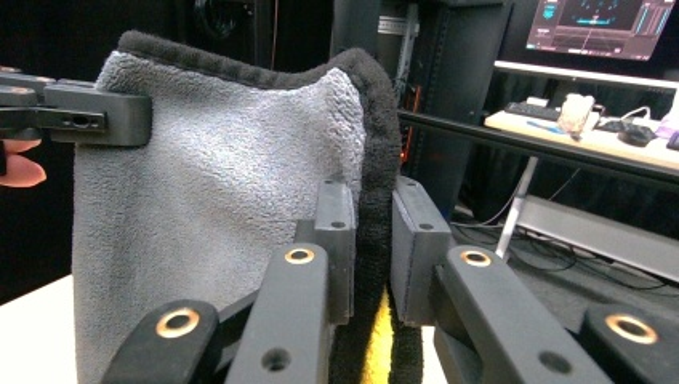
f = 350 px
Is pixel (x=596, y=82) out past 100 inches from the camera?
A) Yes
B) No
B

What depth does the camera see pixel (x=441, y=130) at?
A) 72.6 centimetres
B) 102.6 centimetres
B

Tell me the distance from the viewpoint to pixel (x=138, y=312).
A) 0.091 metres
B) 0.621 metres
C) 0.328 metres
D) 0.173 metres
D

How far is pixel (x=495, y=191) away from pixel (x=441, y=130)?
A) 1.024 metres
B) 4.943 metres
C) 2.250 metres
A

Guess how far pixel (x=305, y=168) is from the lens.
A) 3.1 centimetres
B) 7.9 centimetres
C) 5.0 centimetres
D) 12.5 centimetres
D

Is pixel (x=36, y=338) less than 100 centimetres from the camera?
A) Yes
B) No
A

